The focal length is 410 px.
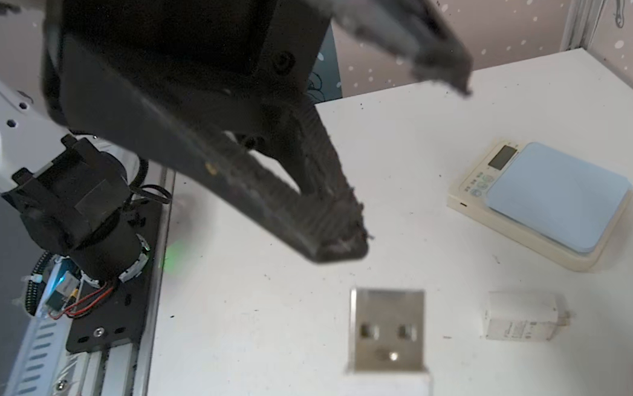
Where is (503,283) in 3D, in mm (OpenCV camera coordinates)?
(199, 84, 400)

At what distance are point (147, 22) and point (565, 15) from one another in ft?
2.721

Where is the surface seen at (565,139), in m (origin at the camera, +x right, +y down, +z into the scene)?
(0.353, -0.077, 0.533)

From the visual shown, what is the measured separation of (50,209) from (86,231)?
1.35 inches

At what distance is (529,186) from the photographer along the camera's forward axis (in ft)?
1.448

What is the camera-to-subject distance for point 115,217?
1.530 feet

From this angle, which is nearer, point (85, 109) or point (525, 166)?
point (85, 109)

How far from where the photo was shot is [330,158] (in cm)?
11.4

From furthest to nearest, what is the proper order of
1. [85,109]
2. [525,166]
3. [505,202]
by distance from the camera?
1. [525,166]
2. [505,202]
3. [85,109]

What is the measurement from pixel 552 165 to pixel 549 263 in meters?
0.119

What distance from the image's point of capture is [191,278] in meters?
0.486

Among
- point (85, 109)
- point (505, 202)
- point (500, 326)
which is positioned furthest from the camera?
point (505, 202)

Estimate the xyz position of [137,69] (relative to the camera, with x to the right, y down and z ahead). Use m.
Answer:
(-0.041, -0.028, 0.106)

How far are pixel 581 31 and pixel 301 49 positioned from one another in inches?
31.40

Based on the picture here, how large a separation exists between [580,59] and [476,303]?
51.8 cm

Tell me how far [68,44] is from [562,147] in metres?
0.574

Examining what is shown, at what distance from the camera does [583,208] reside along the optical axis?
1.324ft

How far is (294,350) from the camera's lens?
398 millimetres

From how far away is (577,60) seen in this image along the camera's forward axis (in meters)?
0.664

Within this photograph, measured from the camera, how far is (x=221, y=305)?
453mm

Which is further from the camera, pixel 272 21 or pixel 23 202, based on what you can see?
pixel 23 202

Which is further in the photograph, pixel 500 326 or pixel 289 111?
pixel 500 326

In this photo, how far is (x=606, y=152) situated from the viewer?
1.645 ft
